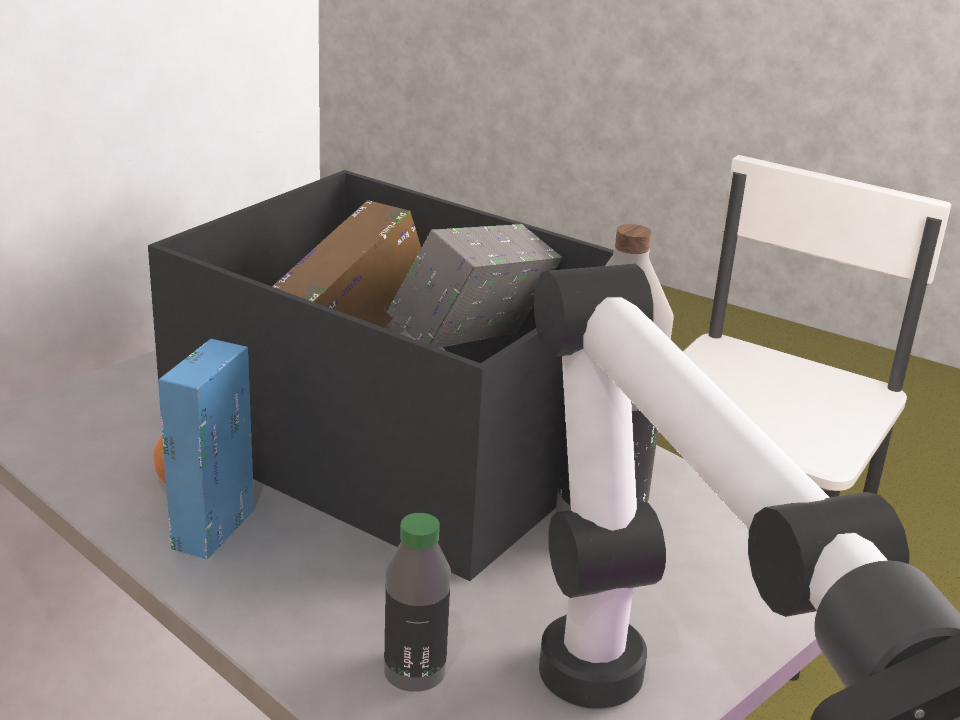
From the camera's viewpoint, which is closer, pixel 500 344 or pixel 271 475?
pixel 271 475

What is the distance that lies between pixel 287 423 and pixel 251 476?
0.061 m

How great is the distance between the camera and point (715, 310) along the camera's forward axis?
2616 mm

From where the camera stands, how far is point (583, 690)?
999 mm

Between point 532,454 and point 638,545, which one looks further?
point 532,454

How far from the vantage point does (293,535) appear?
1.196 meters

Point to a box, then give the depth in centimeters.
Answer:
(207,446), 111.1 centimeters

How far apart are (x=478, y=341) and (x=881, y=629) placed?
82.7 centimetres

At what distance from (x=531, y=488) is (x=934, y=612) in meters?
0.583

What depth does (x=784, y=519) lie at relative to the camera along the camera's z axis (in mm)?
747

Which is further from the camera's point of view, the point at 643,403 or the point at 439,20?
the point at 439,20

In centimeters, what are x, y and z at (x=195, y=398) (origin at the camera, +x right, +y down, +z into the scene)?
(-24.4, 3.3, 107.8)

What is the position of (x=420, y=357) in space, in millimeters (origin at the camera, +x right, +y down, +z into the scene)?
(-51, -2, 1082)

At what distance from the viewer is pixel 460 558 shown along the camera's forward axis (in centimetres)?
114.4

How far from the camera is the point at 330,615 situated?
1096mm

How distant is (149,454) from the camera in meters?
1.308

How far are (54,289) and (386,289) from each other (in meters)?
0.417

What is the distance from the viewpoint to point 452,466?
1.107m
